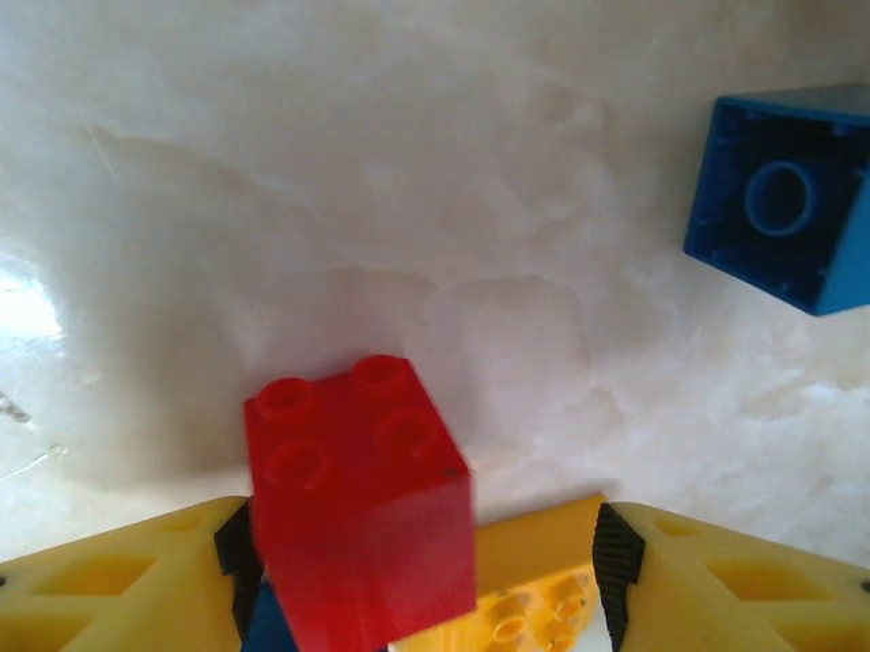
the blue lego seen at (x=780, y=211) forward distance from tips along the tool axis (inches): 1
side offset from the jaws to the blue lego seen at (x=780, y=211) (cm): right 6
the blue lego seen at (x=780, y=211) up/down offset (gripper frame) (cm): up 5
